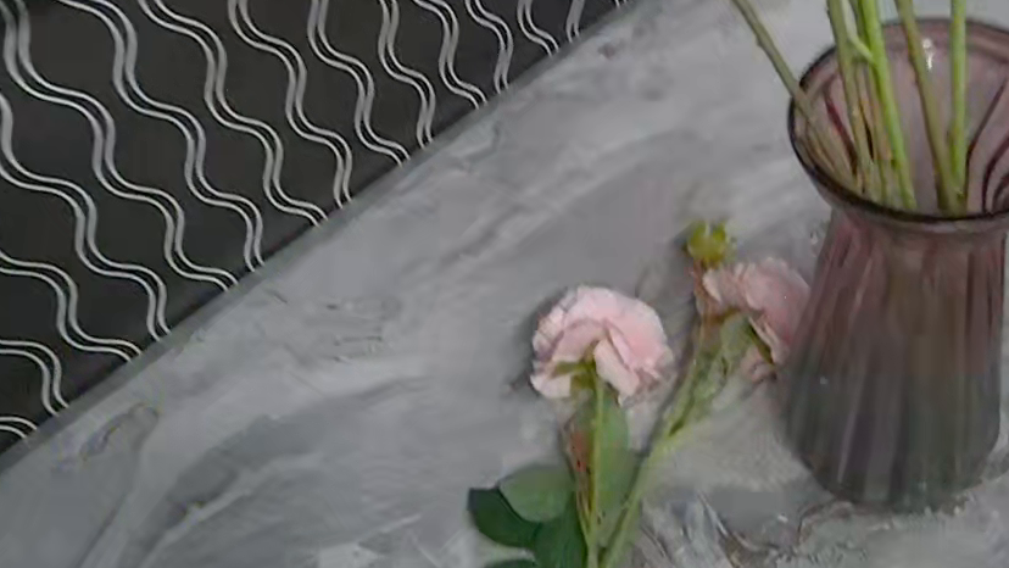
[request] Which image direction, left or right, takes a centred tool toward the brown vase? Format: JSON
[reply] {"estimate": "right"}
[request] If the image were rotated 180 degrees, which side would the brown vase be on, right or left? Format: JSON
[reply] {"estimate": "left"}
